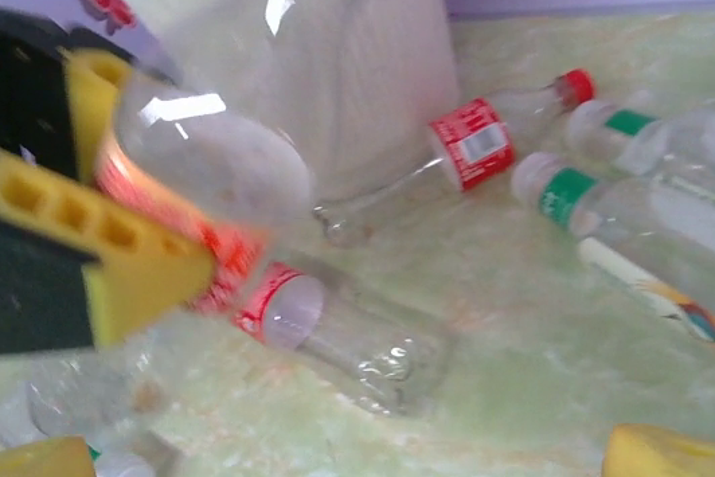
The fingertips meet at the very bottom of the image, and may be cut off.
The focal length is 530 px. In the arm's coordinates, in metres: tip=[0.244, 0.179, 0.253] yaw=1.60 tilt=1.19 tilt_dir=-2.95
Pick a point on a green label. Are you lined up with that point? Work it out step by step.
Green label: at (558, 200)
Spot straight below the gripper: below the picture
Gap right in the picture ~ 0.080 m
Gap up in the picture ~ 0.222 m
Picture right, in the arm's axes = (cos(yaw), sin(yaw)) = (cos(1.60), sin(1.60)) = (-0.029, 1.000)
Picture up, in the arm's axes = (-sin(yaw), cos(yaw)) = (-1.000, -0.029)
Move = gap right * picture right + gap up * picture up = 0.080 * (-0.029, 1.000) + 0.222 * (-1.000, -0.029) = (-0.224, 0.074) m
Goal = tip + move = (0.244, 0.179) + (-0.224, 0.074) = (0.020, 0.253) m
Length of the move = sqrt((-0.224)**2 + 0.074**2) = 0.236 m
Lined up (within 0.02 m)? 0.236 >= 0.02, so no
